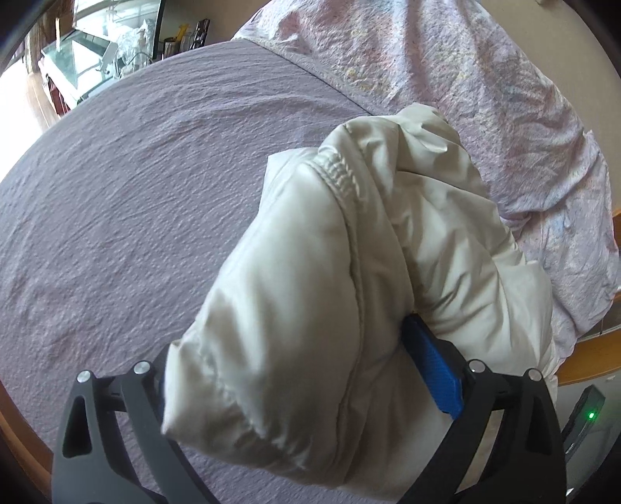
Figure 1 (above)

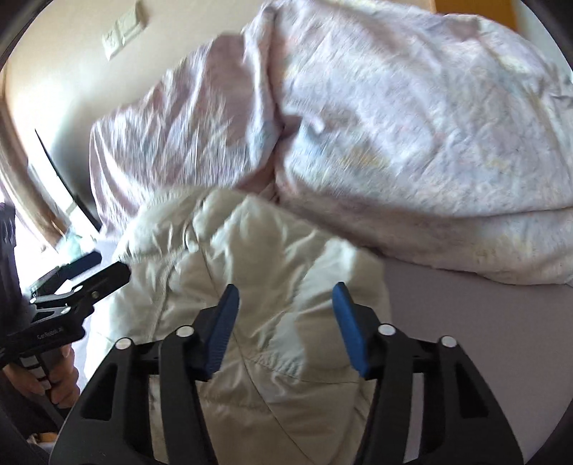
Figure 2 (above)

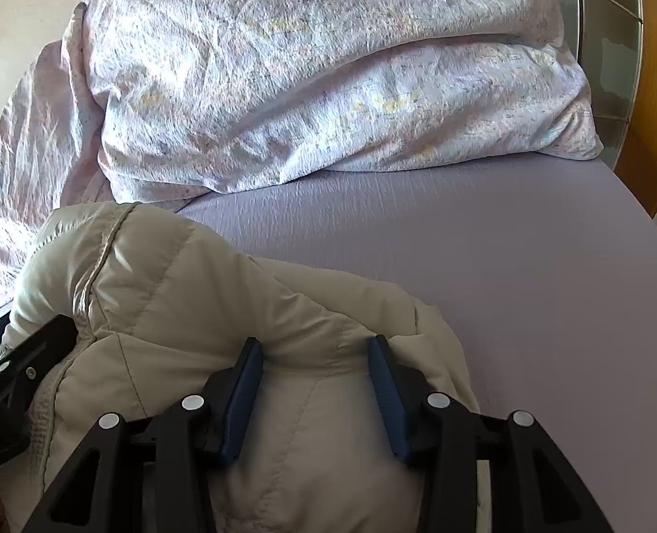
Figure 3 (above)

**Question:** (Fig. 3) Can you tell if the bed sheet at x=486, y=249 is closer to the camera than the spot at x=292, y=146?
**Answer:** Yes

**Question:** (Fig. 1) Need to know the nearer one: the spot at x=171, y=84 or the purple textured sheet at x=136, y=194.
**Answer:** The purple textured sheet at x=136, y=194

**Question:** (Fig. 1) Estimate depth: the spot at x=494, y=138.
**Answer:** 0.222 m

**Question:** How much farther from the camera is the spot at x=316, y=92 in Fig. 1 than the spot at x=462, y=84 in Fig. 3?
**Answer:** 0.074 m

